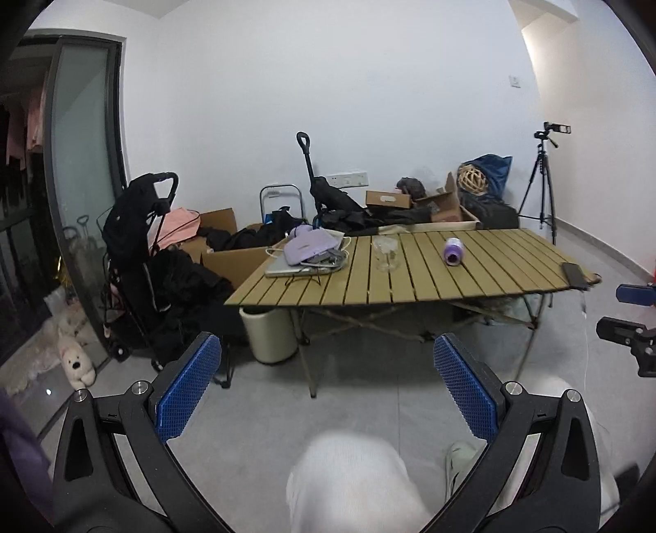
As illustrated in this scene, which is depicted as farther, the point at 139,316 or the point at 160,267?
the point at 160,267

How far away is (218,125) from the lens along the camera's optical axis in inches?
58.17

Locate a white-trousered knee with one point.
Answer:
[353, 480]

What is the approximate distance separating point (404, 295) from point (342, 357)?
0.607m

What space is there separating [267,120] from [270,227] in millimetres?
777

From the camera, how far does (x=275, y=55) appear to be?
1.245m

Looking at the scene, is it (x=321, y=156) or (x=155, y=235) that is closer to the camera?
(x=155, y=235)

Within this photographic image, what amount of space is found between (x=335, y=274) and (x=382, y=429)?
1.832 feet

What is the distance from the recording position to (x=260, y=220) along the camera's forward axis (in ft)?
5.596

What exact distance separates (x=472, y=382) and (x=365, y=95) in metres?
1.629

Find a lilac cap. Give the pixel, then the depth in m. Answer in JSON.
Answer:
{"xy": [308, 248], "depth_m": 0.840}

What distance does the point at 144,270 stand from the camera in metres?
0.890

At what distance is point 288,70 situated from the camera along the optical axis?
1.283 metres

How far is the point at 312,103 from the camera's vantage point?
1.360 m

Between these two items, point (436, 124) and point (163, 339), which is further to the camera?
point (436, 124)

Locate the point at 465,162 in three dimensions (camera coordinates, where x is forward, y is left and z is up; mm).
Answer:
(1278, -845, 606)

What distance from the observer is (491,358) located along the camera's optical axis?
864mm

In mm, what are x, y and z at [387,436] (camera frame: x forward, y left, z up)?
(674, -202, -579)

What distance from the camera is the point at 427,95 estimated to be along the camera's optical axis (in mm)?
1219
